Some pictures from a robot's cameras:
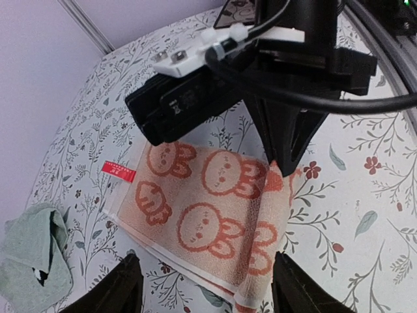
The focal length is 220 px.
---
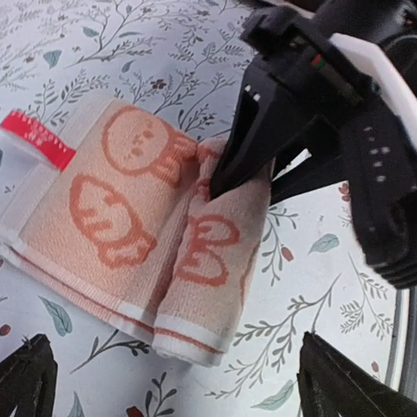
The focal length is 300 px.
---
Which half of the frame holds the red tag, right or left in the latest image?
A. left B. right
A. left

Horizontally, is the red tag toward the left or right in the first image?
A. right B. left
B. left

